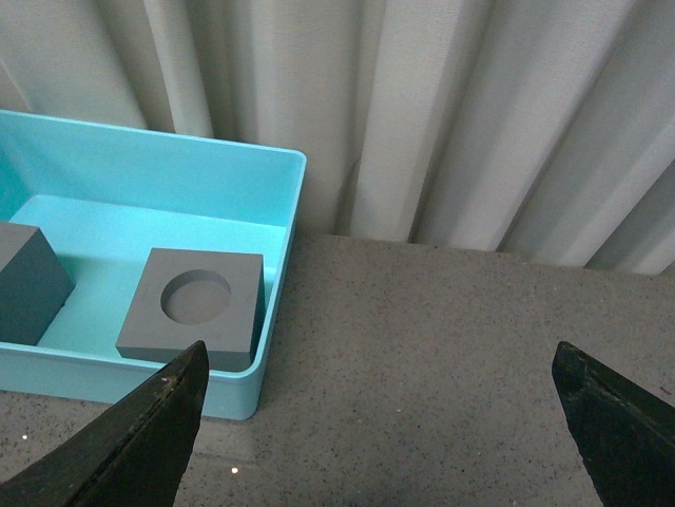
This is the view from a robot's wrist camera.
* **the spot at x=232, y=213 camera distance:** 47.0 centimetres
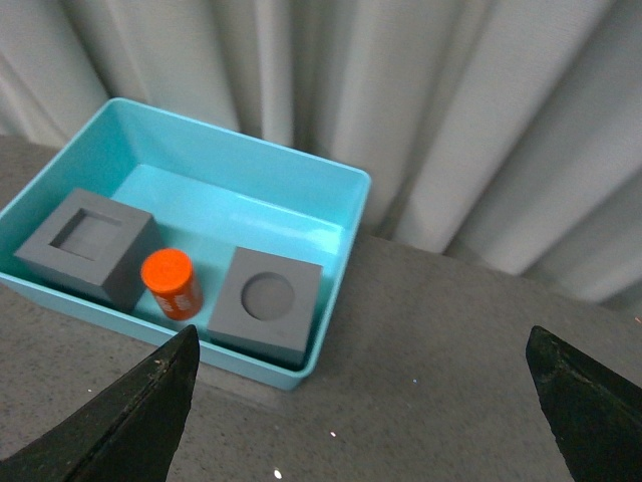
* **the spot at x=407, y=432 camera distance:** 40.1 centimetres
